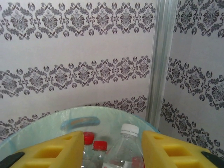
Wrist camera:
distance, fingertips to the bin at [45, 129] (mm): 229
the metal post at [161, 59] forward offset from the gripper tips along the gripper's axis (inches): 12.5
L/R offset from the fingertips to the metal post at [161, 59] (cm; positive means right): 14.1
